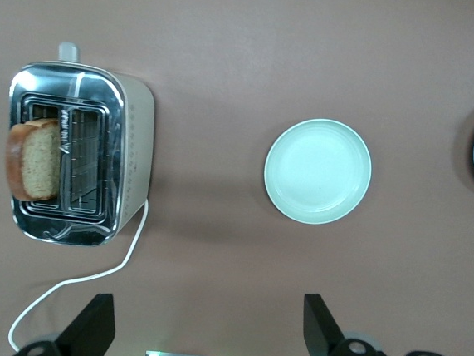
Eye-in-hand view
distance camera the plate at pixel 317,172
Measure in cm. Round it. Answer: 61 cm.
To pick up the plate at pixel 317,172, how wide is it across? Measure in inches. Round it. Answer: 8 in.
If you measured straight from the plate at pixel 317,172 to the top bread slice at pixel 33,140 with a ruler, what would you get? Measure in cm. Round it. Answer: 47 cm.
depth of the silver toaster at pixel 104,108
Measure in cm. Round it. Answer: 42 cm.
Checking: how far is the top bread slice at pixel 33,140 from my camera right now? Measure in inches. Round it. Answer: 16 in.
